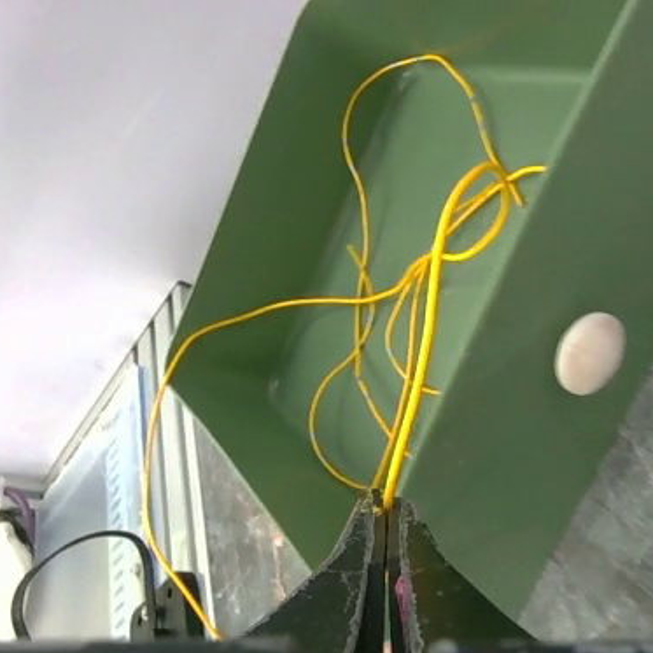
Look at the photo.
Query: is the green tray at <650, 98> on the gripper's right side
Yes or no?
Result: yes
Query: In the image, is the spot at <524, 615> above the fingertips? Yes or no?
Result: no
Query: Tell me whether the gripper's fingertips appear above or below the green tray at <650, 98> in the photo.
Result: below
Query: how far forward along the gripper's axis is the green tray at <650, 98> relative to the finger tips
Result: 7.5 centimeters
